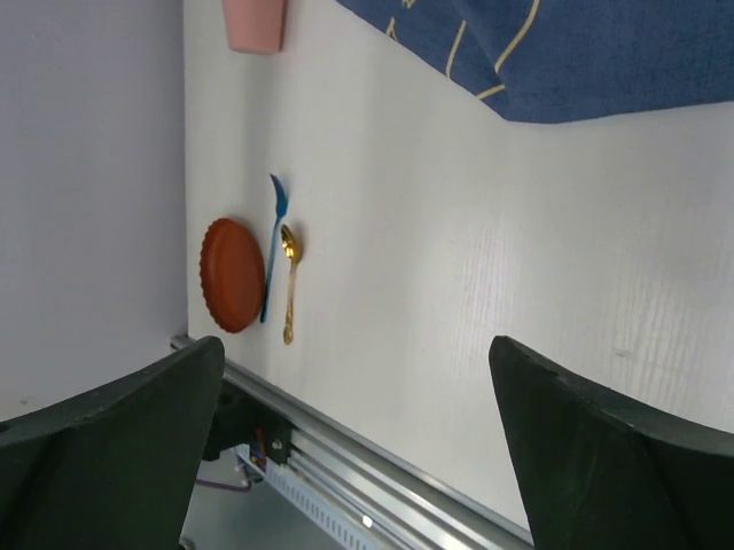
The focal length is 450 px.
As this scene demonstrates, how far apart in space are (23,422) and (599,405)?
4.11 inches

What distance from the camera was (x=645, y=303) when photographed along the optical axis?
0.298m

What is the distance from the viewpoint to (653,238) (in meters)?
0.291

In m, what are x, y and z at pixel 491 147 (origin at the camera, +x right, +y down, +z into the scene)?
(0.102, -0.108, 0.367)

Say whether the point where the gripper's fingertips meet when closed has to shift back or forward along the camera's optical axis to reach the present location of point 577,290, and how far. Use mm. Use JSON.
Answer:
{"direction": "forward", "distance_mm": 180}

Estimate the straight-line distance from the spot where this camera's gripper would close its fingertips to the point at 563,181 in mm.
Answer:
250

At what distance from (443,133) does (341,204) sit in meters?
0.150

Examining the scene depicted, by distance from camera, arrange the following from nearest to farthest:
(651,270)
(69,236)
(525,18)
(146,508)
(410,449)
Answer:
(146,508)
(651,270)
(525,18)
(410,449)
(69,236)

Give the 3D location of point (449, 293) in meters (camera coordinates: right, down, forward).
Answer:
(0.075, 0.014, 0.412)

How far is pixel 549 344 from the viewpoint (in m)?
0.347

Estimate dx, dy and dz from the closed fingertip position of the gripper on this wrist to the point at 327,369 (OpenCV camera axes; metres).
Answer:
(-0.045, 0.091, 0.403)

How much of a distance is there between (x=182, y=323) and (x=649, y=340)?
827 millimetres

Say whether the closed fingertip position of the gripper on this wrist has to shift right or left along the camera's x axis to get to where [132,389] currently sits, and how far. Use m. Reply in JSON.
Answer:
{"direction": "left", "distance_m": 0.046}

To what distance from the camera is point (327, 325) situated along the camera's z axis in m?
0.543

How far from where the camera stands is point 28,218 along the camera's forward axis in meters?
0.693

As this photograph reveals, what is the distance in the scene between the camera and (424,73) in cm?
40.8

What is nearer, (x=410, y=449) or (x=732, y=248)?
(x=732, y=248)

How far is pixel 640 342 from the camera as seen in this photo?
30.2cm

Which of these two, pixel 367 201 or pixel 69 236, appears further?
pixel 69 236

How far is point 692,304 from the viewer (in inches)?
10.99

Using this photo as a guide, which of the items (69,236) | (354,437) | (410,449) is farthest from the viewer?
(69,236)

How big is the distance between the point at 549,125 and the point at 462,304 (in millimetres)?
162

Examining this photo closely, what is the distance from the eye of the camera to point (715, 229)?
0.879 ft

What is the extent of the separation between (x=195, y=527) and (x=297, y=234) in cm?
69.6

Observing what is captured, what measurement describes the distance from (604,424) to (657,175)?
0.269 meters

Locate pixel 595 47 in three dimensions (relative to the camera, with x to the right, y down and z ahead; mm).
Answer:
(157, -159, 305)

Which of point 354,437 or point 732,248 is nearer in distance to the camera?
point 732,248
